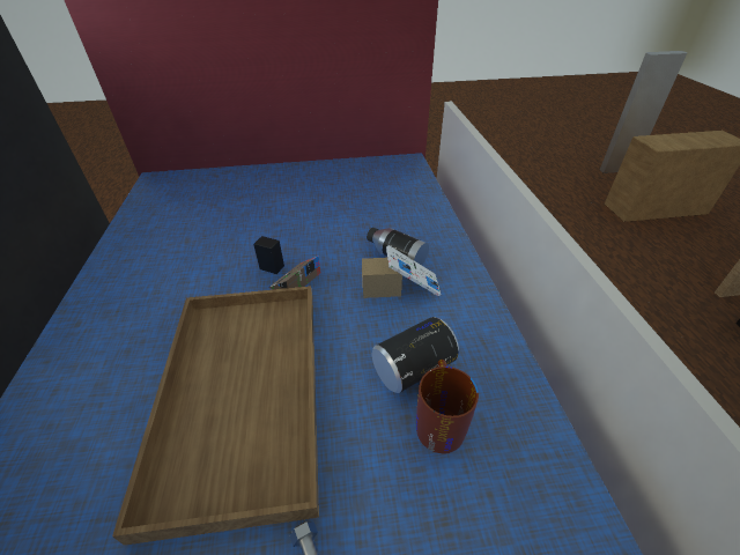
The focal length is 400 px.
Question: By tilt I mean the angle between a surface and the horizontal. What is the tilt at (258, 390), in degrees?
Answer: about 0°

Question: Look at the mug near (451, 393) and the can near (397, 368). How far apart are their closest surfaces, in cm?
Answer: about 0.6 centimetres

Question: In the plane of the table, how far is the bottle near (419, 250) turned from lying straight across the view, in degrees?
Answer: about 38°

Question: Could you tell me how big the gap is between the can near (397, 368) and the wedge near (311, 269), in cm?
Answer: about 21.4 centimetres

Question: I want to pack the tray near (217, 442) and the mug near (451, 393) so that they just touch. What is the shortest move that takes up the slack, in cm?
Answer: about 13.1 centimetres

